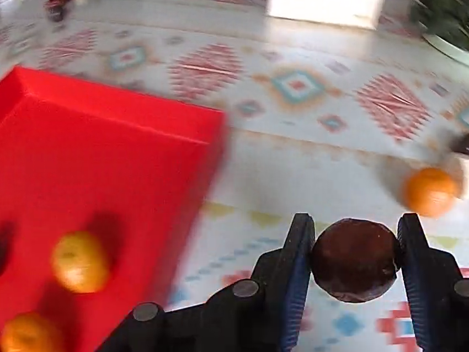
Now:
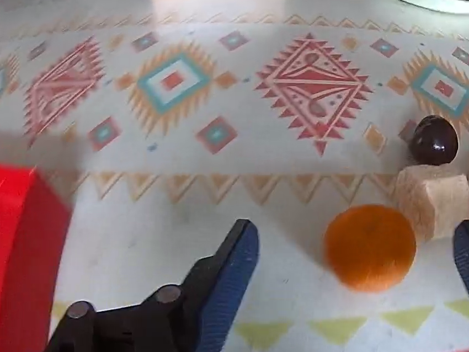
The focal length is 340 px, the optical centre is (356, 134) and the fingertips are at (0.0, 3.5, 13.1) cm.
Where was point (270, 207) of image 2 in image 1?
[369, 168]
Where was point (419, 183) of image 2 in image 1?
[458, 161]
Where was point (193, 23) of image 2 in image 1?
[305, 49]
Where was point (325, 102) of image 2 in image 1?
[401, 117]
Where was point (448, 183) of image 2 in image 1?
out of view
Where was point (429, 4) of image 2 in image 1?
out of view
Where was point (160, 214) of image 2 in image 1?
[296, 161]
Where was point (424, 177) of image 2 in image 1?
[462, 158]
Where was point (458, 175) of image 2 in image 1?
out of view
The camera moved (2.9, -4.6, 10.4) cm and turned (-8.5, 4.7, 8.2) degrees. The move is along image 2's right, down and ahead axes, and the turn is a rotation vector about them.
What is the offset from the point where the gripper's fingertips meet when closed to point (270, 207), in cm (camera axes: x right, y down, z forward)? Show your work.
Same point in image 1: (369, 168)
Lens distortion: small
With the camera's turn undone = (369, 168) rotated by (8.5, -4.7, -8.2) degrees = (342, 117)
Shift in y = 117 − 207 = -90 px
Pixels from centre = 117 − 134 = -17 px
Depth = (focal length × move down − pixels from centre × move ahead) ÷ shift = (340 × (-4.6) − (-17) × 10.4) ÷ (-90) = (-1564 − (-176.8)) ÷ (-90) = -1387.2 ÷ (-90) = 15.4 cm
Right of the camera ≈ -4.0 cm
Down from the camera ≈ 3.4 cm
Offset = (right, down, depth) − fingertips = (-4.0, 3.4, 15.4) − (0.0, 3.5, 13.1) = (-4.0, -0.1, 2.3) cm
Is that point where the fingertips would close? no
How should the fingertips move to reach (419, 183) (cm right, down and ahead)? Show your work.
Same point in image 1: (458, 161)
Lens distortion: small
With the camera's turn undone = (458, 161) rotated by (8.5, -4.7, -8.2) degrees = (428, 98)
Shift in y = 98 − 183 = -85 px
Pixels from centre = 98 − 134 = -36 px
Depth = (focal length × move down − pixels from centre × move ahead) ÷ shift = (340 × (-4.6) − (-36) × 10.4) ÷ (-85) = (-1564 − (-374.4)) ÷ (-85) = -1189.6 ÷ (-85) = 14.0 cm
Right of the camera = (x − centre x) × depth ÷ focal length = (419 − 356) × 14.0 ÷ 340 = 2.6 cm
Down from the camera = (y − centre y) × depth ÷ focal length = (183 − 134) × 14.0 ÷ 340 = 2.0 cm
Offset = (right, down, depth) − fingertips = (2.6, 2.0, 14.0) − (0.0, 3.5, 13.1) = (2.6, -1.5, 0.9) cm
Is that point where the fingertips would close? maybe
